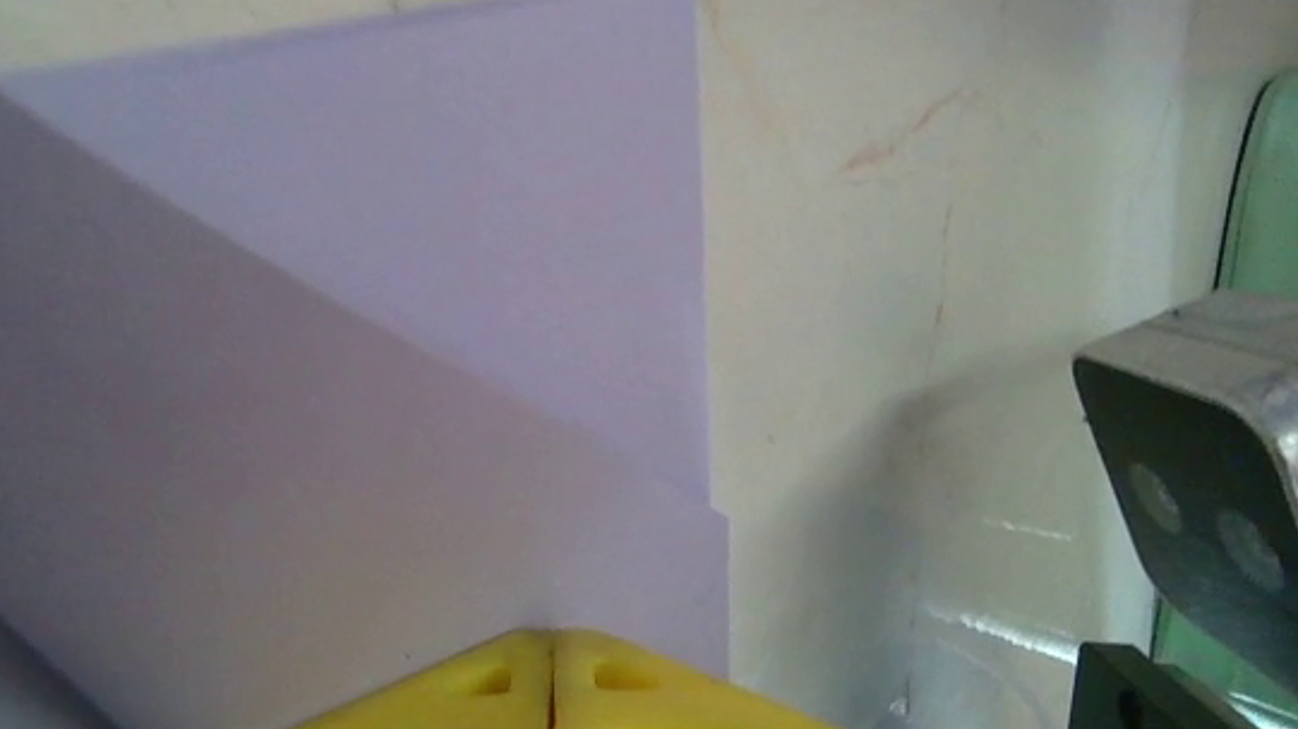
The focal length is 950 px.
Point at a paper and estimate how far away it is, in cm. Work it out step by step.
Location: (233, 502)
Edges: (41, 649), (271, 263)
Size in the image = √((271 - 41)² + (649 - 263)²) = 449 px
Actual size ≈ 2.9 cm
Distance from the camera = focal length · actual size / size in the image = 950 · 2.9 / 449 = 6.1 cm
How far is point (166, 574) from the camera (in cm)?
6.5
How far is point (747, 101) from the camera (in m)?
0.105
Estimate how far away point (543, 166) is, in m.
0.084
